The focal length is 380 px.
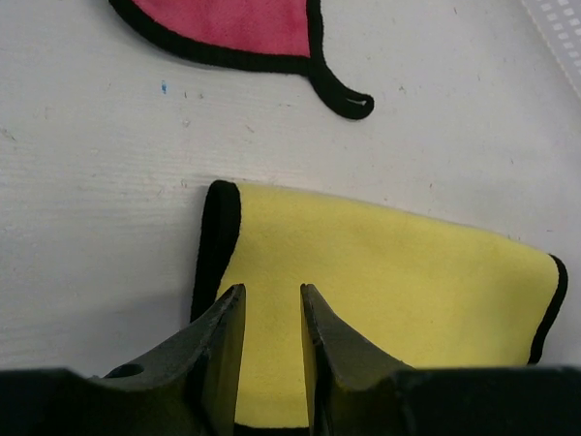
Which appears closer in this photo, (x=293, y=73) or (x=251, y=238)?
(x=251, y=238)

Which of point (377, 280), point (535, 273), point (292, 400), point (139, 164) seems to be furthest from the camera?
point (535, 273)

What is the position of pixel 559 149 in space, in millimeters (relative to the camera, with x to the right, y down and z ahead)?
(254, -64, 351)

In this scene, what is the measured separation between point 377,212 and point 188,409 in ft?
0.61

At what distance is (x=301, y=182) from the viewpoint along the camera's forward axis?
0.22m

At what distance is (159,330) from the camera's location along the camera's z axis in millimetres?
181

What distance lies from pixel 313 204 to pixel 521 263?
192 mm

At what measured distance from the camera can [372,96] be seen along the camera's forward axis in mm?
247

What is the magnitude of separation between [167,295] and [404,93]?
20.1 centimetres

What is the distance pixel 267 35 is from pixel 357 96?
0.214ft

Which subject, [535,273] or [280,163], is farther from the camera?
[535,273]

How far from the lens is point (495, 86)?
307 mm

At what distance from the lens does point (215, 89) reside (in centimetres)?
19.8

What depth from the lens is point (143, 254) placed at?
0.587 feet

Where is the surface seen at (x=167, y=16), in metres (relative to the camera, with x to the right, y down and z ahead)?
(-0.057, -0.092, 0.174)

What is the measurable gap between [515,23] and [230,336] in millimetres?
361

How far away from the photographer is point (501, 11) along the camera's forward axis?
1.026 ft

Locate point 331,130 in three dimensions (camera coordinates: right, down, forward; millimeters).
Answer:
(25, -53, 231)

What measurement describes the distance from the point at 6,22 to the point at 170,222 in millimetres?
105

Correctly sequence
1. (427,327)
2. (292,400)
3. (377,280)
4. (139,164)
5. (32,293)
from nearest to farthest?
(32,293) < (139,164) < (292,400) < (377,280) < (427,327)

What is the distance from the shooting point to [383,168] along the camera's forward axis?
25.0 cm

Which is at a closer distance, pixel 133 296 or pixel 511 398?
pixel 511 398

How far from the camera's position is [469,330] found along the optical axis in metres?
0.28
